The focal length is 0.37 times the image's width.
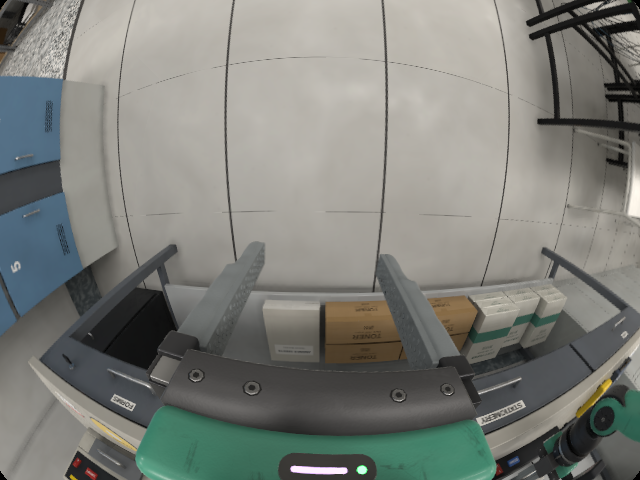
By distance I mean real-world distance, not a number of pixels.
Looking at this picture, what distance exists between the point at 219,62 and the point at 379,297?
114.4 cm

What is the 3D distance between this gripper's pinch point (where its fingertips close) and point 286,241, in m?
0.828

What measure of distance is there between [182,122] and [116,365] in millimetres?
906

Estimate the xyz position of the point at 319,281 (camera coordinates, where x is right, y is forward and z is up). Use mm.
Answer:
(-2, 1051, -185)

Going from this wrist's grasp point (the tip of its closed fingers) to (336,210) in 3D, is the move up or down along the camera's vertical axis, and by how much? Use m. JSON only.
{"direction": "up", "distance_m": 0.130}

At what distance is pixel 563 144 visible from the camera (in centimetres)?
75.9

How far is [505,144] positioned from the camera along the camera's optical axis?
2.634ft

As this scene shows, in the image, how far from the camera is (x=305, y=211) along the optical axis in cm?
93.8

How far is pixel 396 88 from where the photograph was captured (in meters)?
0.754

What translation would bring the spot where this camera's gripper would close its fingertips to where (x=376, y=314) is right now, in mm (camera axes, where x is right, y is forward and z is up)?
(201, 638, -253)

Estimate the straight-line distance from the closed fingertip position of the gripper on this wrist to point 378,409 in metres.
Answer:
0.126

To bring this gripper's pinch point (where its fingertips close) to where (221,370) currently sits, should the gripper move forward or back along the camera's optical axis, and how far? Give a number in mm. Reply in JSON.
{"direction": "back", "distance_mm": 116}

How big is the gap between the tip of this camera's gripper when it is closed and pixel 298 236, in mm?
813

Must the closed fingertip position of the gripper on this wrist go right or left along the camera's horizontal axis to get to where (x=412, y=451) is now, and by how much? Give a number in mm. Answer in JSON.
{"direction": "right", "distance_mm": 18}

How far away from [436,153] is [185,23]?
1252 mm

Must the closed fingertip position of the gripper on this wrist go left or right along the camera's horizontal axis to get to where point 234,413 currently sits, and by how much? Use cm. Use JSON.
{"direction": "left", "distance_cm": 2.0}

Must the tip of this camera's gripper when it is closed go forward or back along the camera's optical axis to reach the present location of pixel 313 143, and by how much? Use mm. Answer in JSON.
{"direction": "forward", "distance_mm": 674}

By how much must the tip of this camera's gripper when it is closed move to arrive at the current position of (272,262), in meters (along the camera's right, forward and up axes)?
(-0.208, 0.852, -0.085)

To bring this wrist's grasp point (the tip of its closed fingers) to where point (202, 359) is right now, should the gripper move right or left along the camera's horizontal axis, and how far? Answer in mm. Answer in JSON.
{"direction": "left", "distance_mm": 33}

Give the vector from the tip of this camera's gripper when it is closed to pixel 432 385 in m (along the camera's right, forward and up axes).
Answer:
(0.030, -0.116, -0.027)
